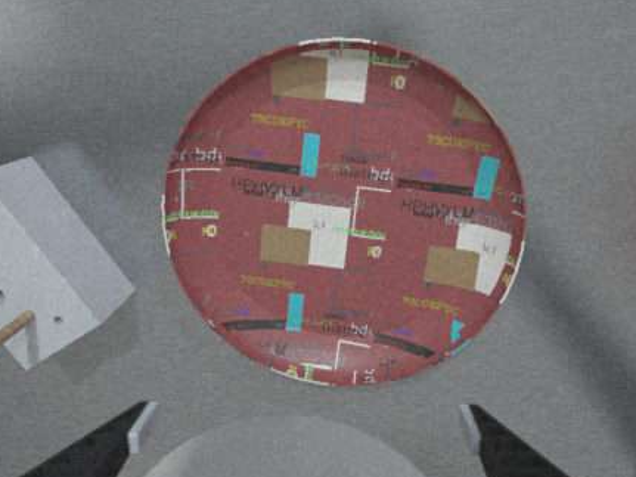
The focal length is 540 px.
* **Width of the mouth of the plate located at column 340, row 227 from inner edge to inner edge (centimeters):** 20.4
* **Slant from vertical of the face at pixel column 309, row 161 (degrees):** 90
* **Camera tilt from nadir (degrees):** 21
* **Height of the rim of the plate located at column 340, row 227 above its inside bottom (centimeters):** 1.9
